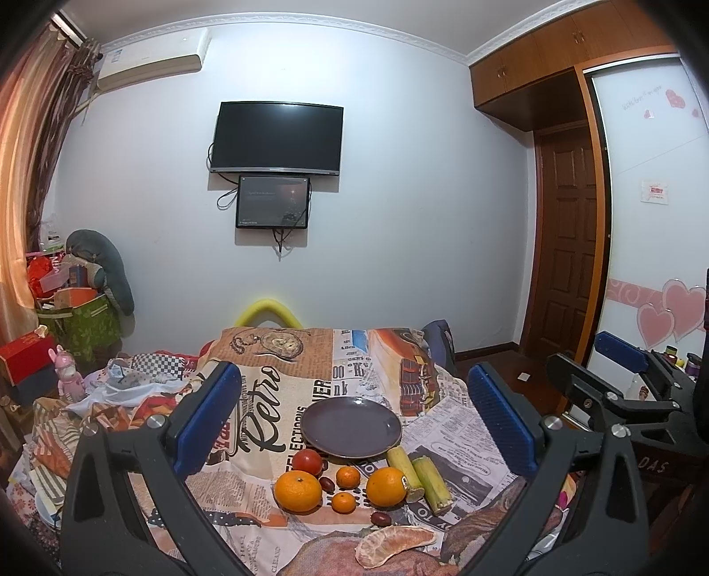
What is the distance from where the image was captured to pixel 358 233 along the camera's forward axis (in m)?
1.60

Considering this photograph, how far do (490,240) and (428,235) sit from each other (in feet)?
1.92

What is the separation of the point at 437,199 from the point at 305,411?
160.6 cm

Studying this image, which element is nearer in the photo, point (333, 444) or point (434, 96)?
point (333, 444)

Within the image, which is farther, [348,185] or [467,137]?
[467,137]

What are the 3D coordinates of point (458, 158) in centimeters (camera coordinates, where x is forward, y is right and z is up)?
(170.7, 73.6, 90.9)

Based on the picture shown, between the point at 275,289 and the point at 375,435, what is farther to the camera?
the point at 275,289

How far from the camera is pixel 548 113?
135.2 centimetres

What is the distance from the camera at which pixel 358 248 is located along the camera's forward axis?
1.62 meters

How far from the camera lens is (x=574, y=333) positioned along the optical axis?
1573 millimetres

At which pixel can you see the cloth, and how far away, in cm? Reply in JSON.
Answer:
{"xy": [266, 355], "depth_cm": 70.2}

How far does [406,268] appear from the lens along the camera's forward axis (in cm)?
173.3

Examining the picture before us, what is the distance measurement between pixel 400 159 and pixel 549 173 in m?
1.36

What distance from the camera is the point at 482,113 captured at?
67.08 inches

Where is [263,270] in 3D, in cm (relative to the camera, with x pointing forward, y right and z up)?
(148.4, -52.1, 8.9)

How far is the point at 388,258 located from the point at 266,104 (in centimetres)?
119.5

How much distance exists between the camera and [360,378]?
68.1 cm

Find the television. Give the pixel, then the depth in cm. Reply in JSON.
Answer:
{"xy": [277, 137], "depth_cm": 129.8}

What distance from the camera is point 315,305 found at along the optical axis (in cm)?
161.1
